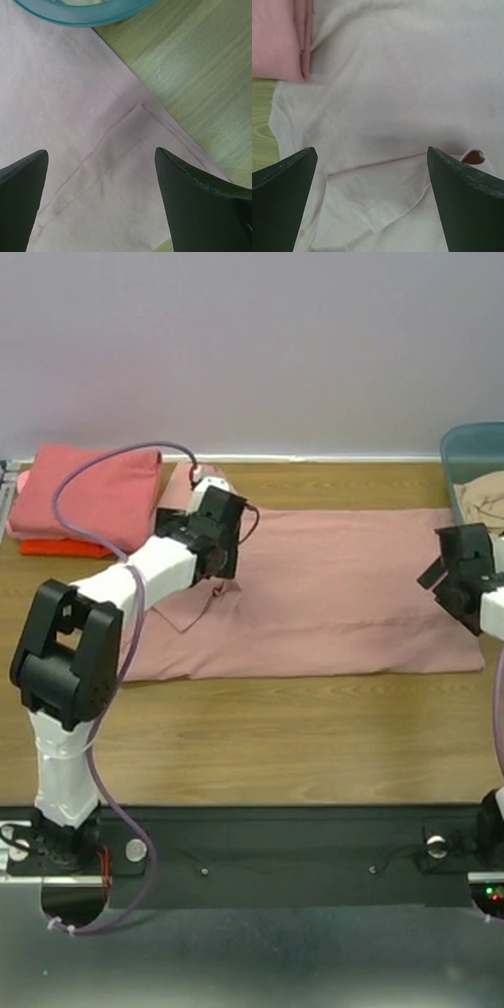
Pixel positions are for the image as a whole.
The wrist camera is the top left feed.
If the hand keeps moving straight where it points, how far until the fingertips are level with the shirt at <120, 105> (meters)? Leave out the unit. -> 0.069
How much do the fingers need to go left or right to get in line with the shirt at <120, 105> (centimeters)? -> 1.8 right
